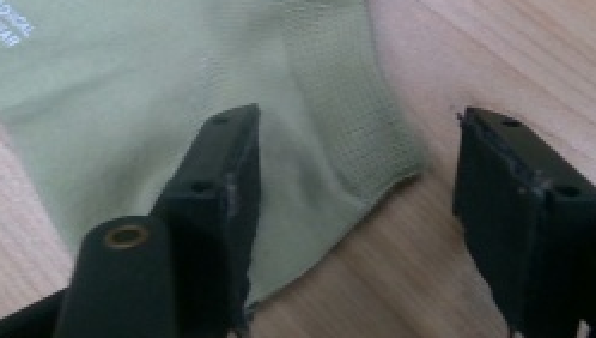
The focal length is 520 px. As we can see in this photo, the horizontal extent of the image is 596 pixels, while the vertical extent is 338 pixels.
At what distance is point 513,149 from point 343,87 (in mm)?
33

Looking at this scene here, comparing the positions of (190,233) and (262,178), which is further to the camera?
(262,178)

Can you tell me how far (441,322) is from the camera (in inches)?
4.19

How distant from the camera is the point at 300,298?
0.355ft

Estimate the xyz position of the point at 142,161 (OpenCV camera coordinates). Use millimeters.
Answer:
(-29, -1, 98)

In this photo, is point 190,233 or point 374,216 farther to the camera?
point 374,216

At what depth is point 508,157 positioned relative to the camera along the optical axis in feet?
0.251

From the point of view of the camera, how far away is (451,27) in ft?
0.386

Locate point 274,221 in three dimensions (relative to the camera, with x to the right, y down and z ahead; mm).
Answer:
(-4, 10, 98)

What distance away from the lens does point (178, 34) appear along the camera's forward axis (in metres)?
0.102

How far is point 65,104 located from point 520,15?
10.1cm

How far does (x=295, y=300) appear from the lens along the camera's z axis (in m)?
0.108

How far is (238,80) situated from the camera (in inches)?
3.91

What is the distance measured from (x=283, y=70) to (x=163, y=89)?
2.3 cm

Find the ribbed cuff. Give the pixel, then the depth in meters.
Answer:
[329,20], 0.098 meters

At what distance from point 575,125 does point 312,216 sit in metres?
0.062

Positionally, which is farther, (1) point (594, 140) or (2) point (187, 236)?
(1) point (594, 140)

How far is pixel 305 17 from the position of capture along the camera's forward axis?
98 millimetres
